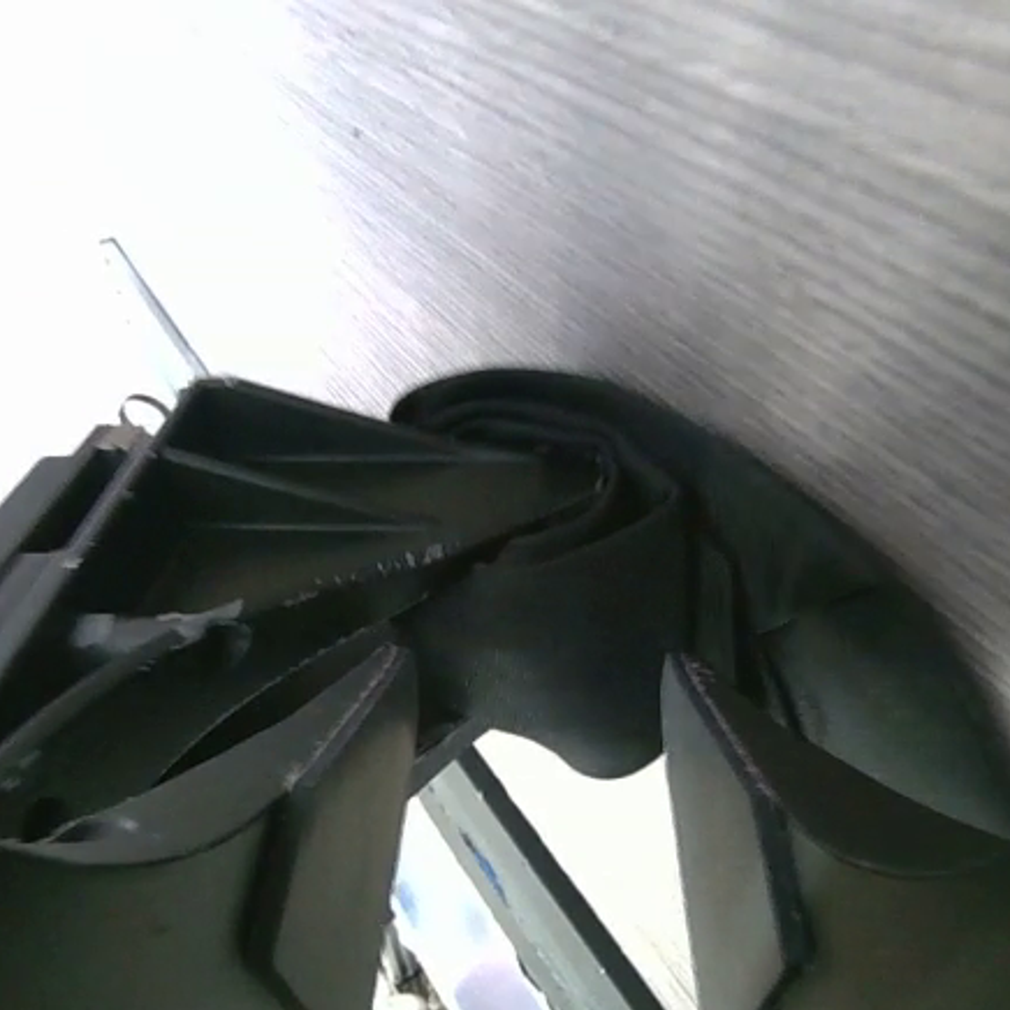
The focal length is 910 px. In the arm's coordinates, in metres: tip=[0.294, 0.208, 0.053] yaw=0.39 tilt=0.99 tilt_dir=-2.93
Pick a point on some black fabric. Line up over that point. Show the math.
Black fabric: at (700, 554)
Where the gripper would land: (670, 598)
Error right in the picture ≈ -0.003 m
Error up in the picture ≈ 0.003 m
Picture right, in the arm's axes = (cos(yaw), sin(yaw)) = (cos(0.39), sin(0.39)) = (0.925, 0.380)
Picture up, in the arm's axes = (-sin(yaw), cos(yaw)) = (-0.380, 0.925)
Move = error right * picture right + error up * picture up = -0.003 * (0.925, 0.380) + 0.003 * (-0.380, 0.925) = (-0.004, 0.002) m
Goal = tip + move = (0.294, 0.208) + (-0.004, 0.002) = (0.290, 0.210) m
Distance to move = sqrt((-0.004)^2 + 0.002^2) = 0.004 m
Lined up before moving (within 0.02 m)? 0.004 < 0.02, so yes
